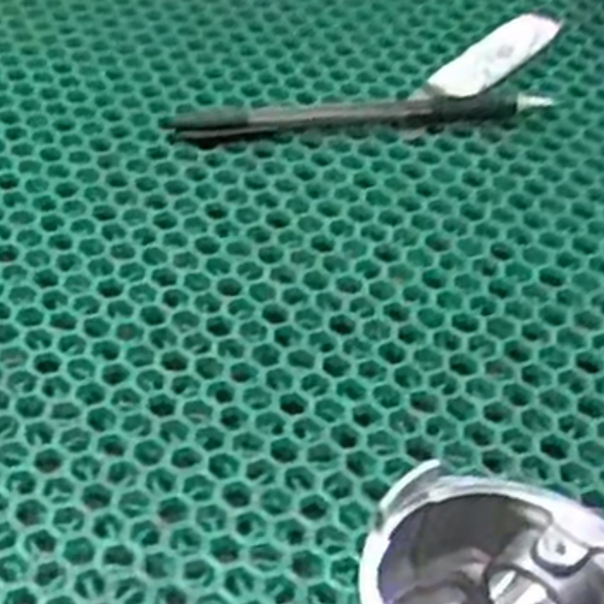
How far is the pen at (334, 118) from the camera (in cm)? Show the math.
Opposite edges: (170, 127), (550, 98)
True span parallel to the image plane ≈ 15.6 cm
Apparent span = √((550 - 170)² + (127 - 98)²) = 381 px
Focal length ≈ 1230 px
Depth = focal length · true span / apparent span = 1230 · 15.6 / 381 = 50.4 cm
